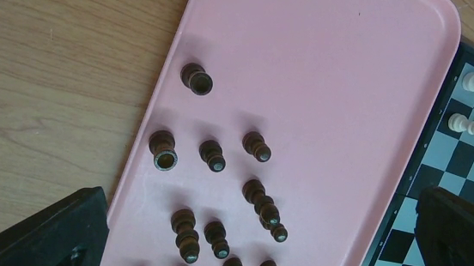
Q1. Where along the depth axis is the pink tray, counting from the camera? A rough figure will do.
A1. The estimated depth of the pink tray from the camera is 25 centimeters.

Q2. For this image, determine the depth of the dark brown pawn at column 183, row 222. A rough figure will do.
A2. The photo places the dark brown pawn at column 183, row 222 at a depth of 23 centimeters.

